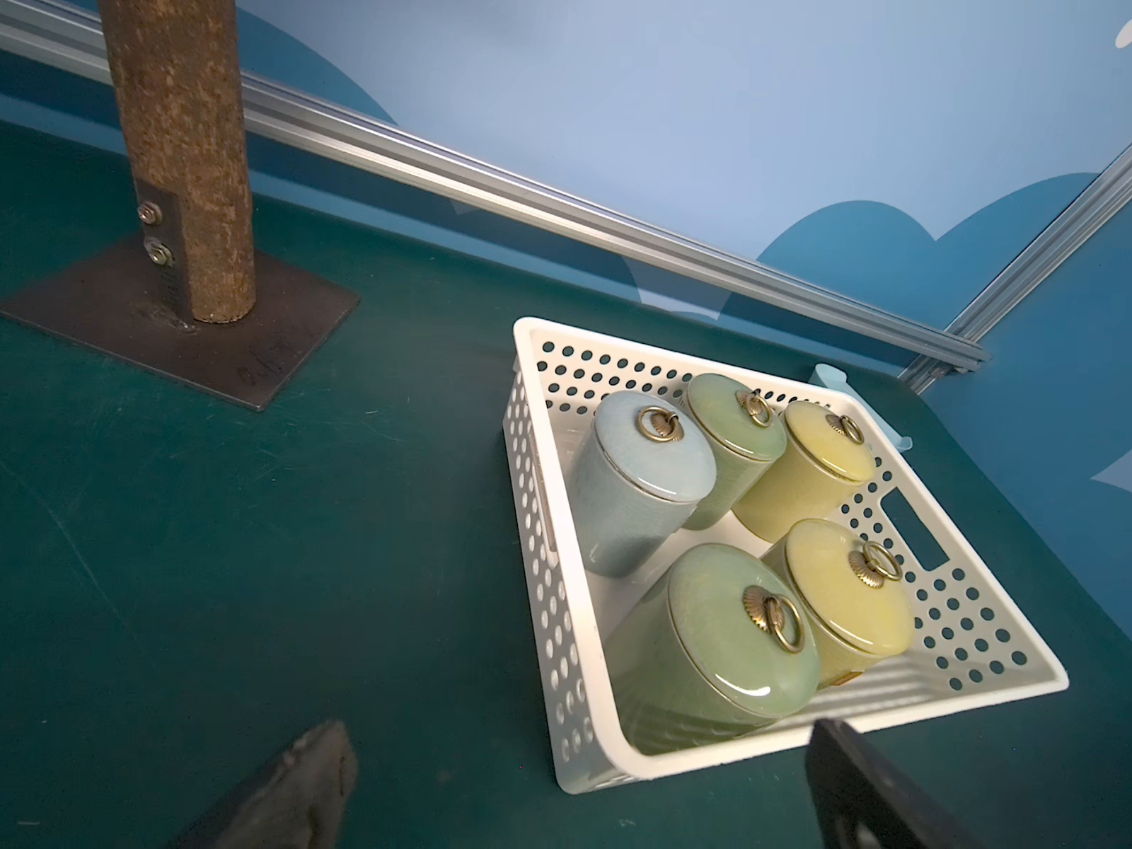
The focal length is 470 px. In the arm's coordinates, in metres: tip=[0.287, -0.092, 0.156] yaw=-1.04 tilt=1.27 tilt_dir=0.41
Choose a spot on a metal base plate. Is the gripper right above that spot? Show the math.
Metal base plate: at (177, 323)
Where the gripper would land: (447, 844)
Error right in the picture ≈ -0.212 m
Error up in the picture ≈ 0.230 m
Picture right, in the arm's axes = (cos(yaw), sin(yaw)) = (cos(-1.04), sin(-1.04)) = (0.506, -0.862)
Picture up, in the arm's axes = (-sin(yaw), cos(yaw)) = (0.862, 0.506)
Move = error right × picture right + error up × picture up = -0.212 × (0.506, -0.862) + 0.230 × (0.862, 0.506) = (0.091, 0.299) m
Goal = tip + move = (0.287, -0.092) + (0.091, 0.299) = (0.378, 0.207) m
Length of the move = √(0.091² + 0.299²) = 0.313 m
Lined up (within 0.02 m)? 0.313 ≥ 0.02, so no
